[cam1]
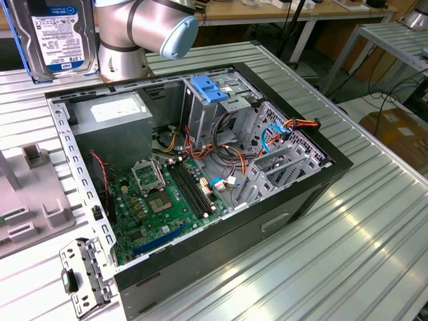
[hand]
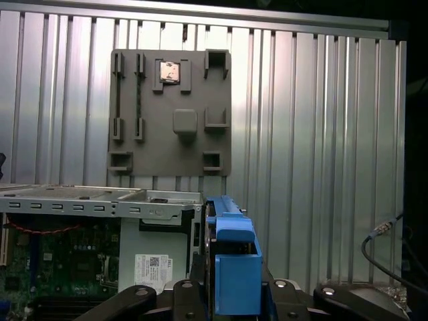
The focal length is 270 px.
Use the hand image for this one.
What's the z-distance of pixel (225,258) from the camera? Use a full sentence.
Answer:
Pixel (225,258) appears at a camera distance of 4.7 inches.
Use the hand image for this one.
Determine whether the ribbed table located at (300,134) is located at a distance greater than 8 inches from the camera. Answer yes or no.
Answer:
yes
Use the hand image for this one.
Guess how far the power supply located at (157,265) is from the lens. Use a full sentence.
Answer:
The distance from the camera to the power supply located at (157,265) comes out to 11.8 inches.
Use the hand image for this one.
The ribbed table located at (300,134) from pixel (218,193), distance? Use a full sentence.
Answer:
The distance separating the ribbed table located at (300,134) and pixel (218,193) is roughly 7.3 inches.
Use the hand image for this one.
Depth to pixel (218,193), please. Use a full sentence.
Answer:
Pixel (218,193) appears at a camera distance of 18.3 inches.
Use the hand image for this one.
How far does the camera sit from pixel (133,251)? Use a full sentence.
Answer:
The camera sees pixel (133,251) at a depth of 11.8 inches.
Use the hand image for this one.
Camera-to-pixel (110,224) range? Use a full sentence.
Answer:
In camera coordinates, pixel (110,224) has a depth of 17.0 inches.
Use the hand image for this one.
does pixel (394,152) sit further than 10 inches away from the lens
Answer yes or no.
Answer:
yes
